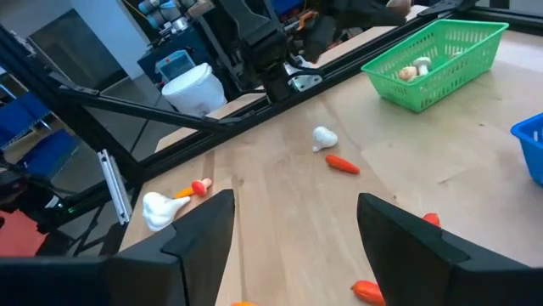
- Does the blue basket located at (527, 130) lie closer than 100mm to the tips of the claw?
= No.
